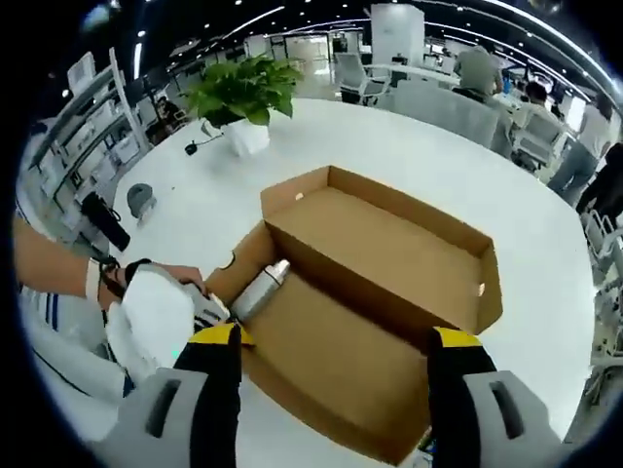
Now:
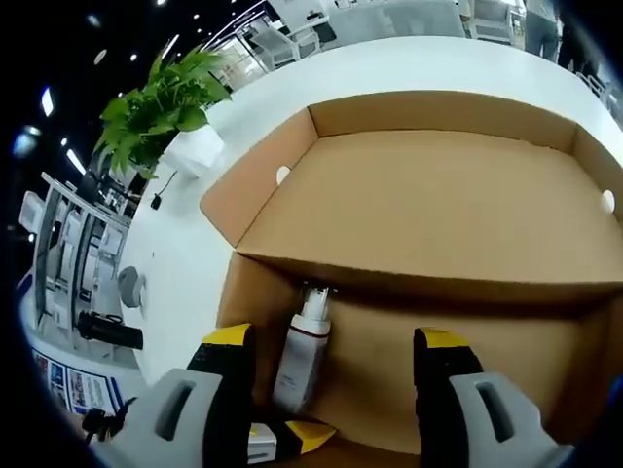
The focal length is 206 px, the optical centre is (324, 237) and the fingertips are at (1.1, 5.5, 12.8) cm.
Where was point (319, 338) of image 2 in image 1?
[276, 283]
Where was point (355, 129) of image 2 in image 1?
[350, 192]
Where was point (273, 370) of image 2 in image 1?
[240, 290]
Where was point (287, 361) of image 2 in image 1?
[252, 287]
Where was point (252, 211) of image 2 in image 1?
[278, 206]
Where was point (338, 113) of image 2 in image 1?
[344, 179]
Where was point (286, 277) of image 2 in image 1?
[275, 246]
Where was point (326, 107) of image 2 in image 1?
[340, 172]
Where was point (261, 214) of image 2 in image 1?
[281, 209]
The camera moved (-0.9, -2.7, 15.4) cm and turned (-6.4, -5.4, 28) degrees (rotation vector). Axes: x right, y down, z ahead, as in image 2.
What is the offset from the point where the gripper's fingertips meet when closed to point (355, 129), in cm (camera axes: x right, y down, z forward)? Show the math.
Same point in image 1: (350, 192)
Lens distortion: too large to triangulate
Depth: about 18.7 cm
Right of the camera: about 3.2 cm
Down from the camera: about -11.0 cm
Offset = (right, down, depth) - fingertips = (3.2, -11.0, 18.7) - (1.1, 5.5, 12.8) = (2.1, -16.5, 5.9) cm
Is that point where the fingertips would close? no
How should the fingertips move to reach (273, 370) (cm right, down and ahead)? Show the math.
Same point in image 1: (240, 290)
Lens distortion: too large to triangulate
Depth: about 15.4 cm
Right of the camera: about -4.7 cm
Down from the camera: about 12.1 cm
Offset = (right, down, depth) - fingertips = (-4.7, 12.1, 15.4) - (1.1, 5.5, 12.8) = (-5.8, 6.6, 2.6) cm
Is that point where the fingertips would close? no
